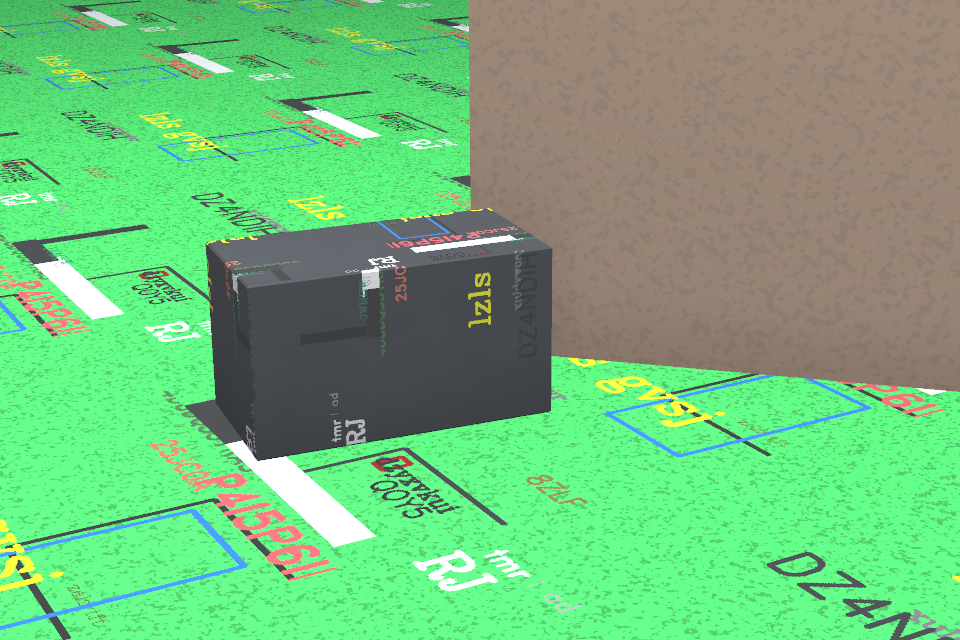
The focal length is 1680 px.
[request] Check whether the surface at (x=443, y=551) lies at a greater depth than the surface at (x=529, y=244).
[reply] No.
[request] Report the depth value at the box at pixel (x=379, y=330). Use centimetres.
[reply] 65.3 centimeters.
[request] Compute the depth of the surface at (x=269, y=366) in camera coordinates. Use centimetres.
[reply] 63.9 centimeters.
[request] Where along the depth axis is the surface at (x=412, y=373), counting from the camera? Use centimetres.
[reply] 66.4 centimeters.
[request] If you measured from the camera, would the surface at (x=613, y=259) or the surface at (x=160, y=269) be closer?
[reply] The surface at (x=613, y=259).
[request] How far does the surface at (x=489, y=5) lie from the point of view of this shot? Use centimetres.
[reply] 71.3 centimeters.
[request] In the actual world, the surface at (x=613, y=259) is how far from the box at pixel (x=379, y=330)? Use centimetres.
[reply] 13.1 centimeters.
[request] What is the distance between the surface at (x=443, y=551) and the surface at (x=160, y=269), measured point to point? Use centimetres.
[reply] 36.0 centimeters.
